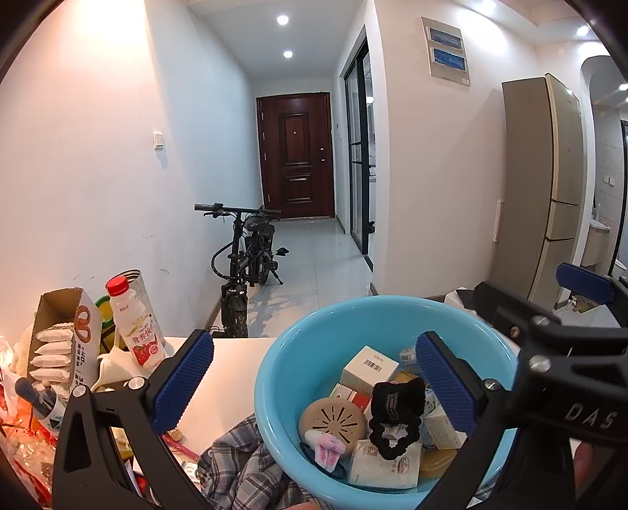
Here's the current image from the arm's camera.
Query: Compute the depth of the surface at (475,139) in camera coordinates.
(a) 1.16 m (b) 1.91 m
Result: a
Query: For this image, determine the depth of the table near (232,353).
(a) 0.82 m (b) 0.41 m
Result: b
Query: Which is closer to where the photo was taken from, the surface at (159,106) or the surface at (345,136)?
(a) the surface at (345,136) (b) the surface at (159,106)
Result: b
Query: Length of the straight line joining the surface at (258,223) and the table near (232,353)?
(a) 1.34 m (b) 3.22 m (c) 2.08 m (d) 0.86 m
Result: a
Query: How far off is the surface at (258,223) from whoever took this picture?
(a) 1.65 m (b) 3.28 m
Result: a
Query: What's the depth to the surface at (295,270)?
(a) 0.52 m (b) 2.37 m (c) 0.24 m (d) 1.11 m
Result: b
